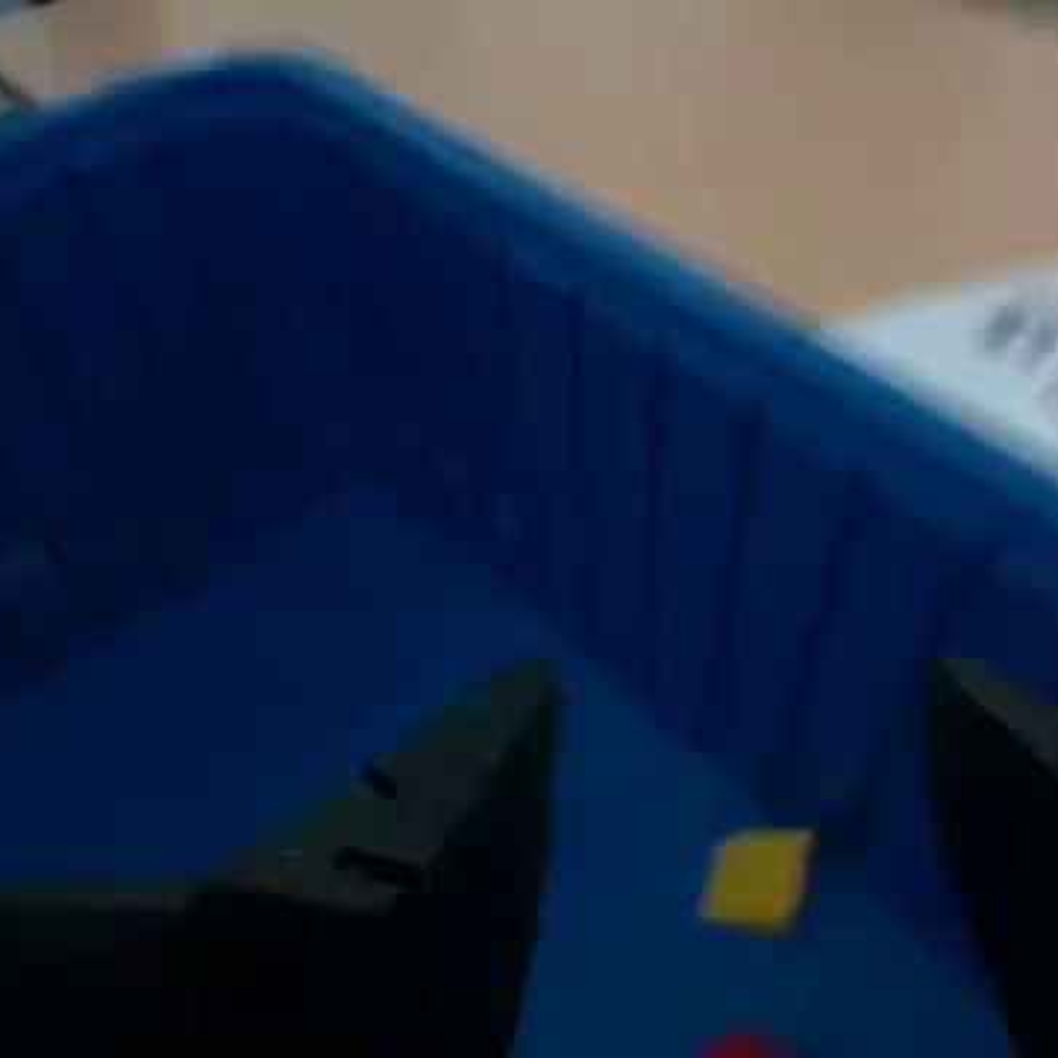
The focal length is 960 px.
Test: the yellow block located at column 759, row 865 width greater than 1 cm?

Yes.

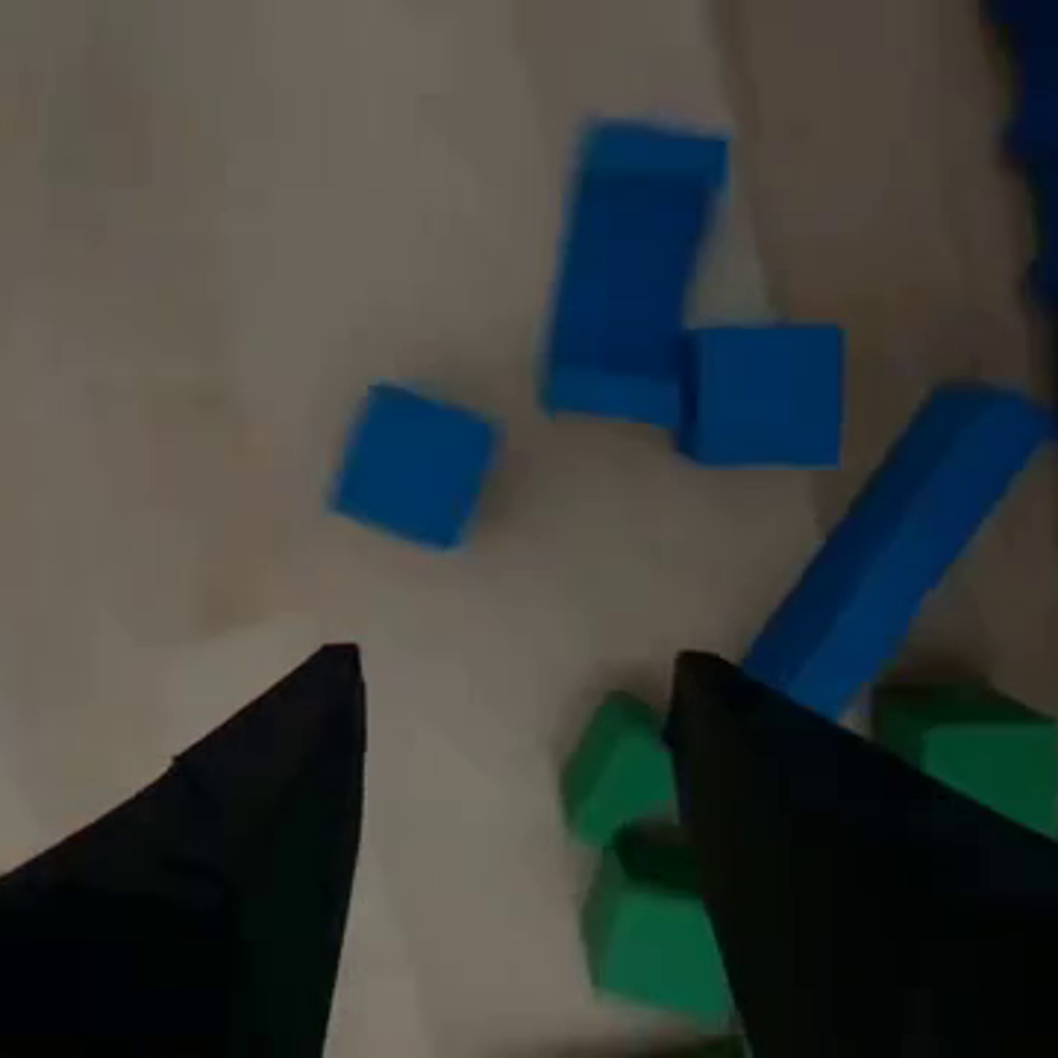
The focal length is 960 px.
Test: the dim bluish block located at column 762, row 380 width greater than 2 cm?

Yes.

